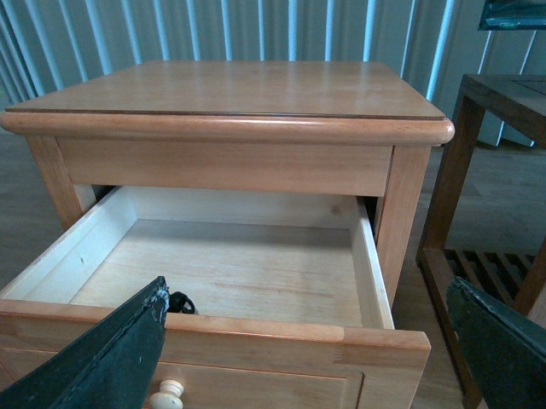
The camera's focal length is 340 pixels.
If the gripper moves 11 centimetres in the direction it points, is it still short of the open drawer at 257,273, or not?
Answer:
Yes
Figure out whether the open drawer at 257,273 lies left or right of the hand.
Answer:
Left
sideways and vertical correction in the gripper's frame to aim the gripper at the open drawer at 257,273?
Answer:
3.0 centimetres left; 21.8 centimetres down
